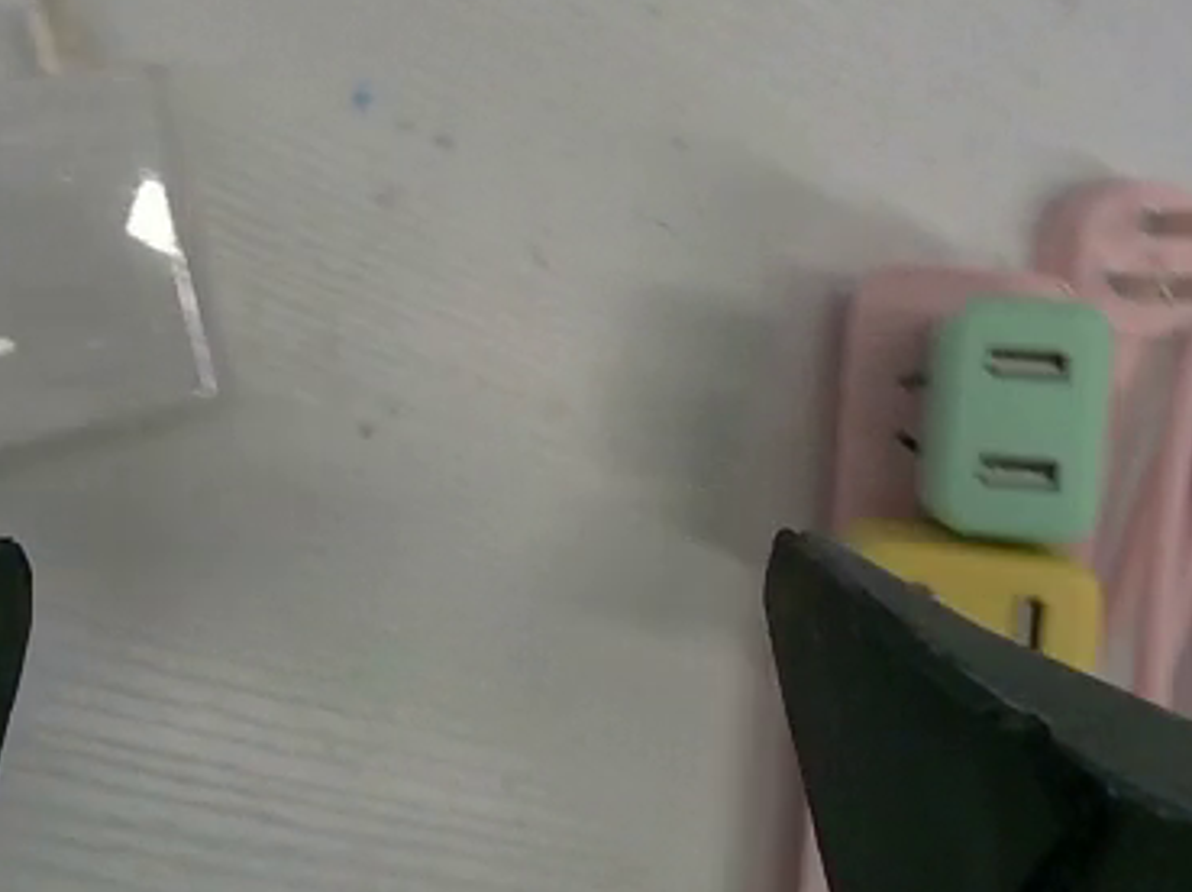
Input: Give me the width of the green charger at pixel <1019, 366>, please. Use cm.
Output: 3 centimeters
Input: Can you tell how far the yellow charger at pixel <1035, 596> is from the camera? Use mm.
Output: 210 millimeters
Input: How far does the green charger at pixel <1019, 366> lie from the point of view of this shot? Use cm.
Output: 21 centimeters
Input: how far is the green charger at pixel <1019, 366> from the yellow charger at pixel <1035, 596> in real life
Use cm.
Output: 4 centimeters
